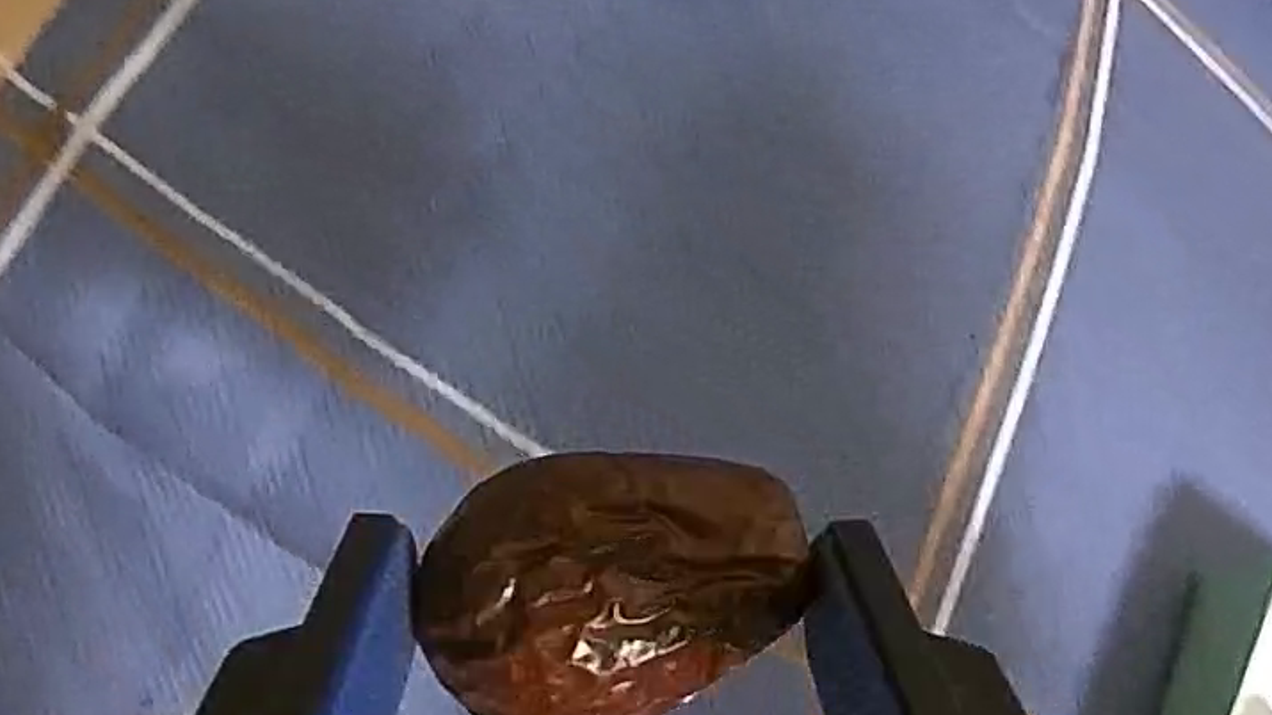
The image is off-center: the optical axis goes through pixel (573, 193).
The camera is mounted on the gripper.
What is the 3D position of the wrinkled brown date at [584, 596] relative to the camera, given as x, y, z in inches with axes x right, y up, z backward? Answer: (0.0, -1.4, -4.1)
